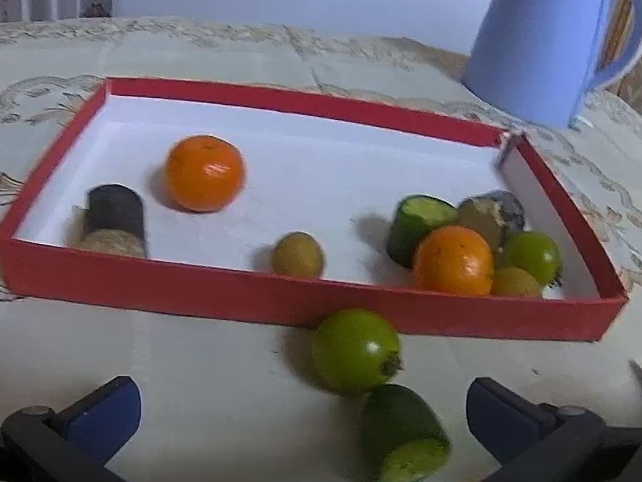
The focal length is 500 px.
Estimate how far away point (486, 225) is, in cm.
26.6
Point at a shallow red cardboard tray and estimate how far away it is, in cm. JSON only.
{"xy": [36, 269], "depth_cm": 18.6}
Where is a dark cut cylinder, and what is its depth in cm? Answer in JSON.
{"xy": [117, 206], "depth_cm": 20.4}
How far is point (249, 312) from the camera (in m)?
0.206
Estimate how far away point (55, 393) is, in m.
0.166
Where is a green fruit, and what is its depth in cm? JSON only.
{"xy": [352, 344], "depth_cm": 17.8}
